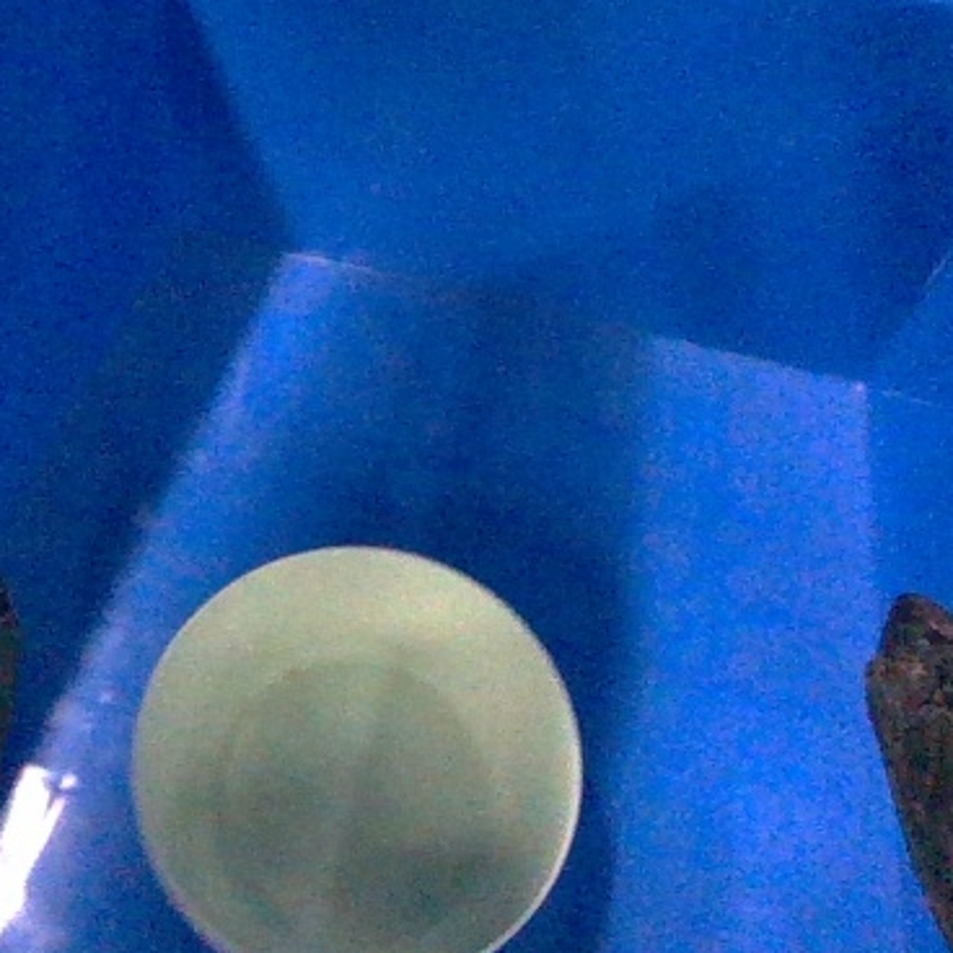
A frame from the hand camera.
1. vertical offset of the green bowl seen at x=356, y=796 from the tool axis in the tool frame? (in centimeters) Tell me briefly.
Go 19.5cm down.
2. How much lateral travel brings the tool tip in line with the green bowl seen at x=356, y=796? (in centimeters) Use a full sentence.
Centering the tool tip on the green bowl seen at x=356, y=796 calls for a sideways translation of 1.1cm to the left.
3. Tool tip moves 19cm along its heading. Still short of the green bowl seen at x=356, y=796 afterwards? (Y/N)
N
